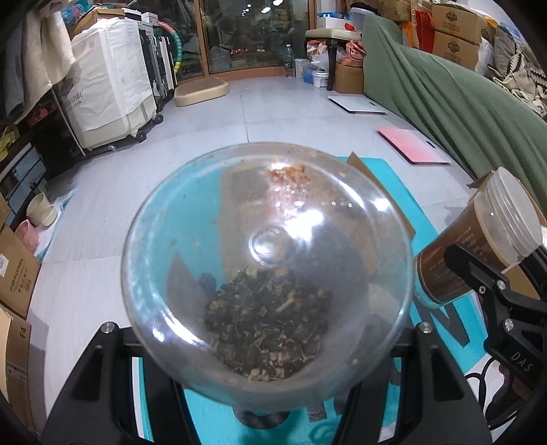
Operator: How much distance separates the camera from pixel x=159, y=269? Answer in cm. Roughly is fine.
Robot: It's 7 centimetres away.
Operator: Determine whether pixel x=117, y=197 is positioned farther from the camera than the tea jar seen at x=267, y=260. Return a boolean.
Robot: true
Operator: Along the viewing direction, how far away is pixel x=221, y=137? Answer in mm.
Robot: About 726 millimetres from the camera.
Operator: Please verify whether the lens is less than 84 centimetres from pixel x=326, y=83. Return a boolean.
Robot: false
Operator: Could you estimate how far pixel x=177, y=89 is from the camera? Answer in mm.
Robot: 1295 millimetres or so.
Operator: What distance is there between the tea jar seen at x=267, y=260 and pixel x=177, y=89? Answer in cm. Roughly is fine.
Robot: approx 174 centimetres
